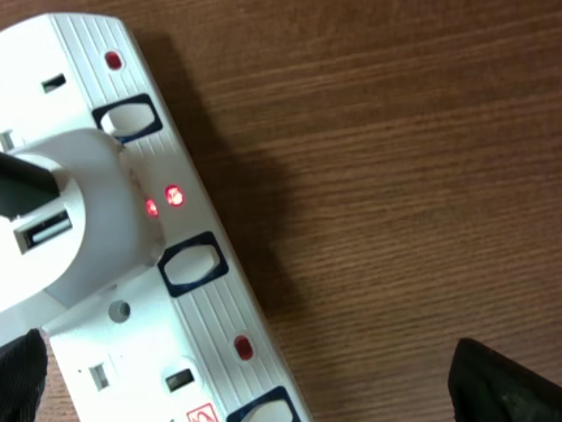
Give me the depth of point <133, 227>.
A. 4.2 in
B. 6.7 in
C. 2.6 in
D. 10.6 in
A
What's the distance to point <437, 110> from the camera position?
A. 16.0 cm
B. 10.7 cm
A
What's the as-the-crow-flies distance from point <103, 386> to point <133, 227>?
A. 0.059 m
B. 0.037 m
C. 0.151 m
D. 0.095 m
A
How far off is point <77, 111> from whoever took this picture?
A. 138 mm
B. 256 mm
A
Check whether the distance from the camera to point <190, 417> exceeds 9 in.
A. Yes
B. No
B
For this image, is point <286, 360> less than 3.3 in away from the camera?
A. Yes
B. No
B
